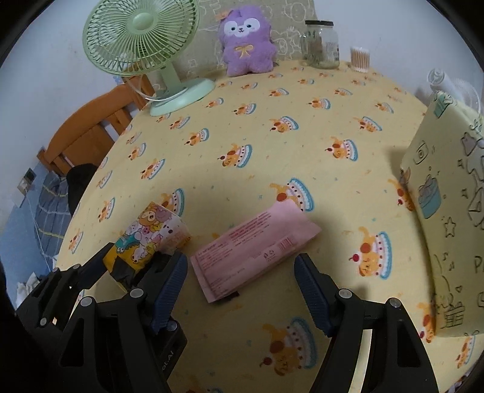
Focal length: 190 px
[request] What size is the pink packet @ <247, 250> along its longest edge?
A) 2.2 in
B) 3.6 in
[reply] B) 3.6 in
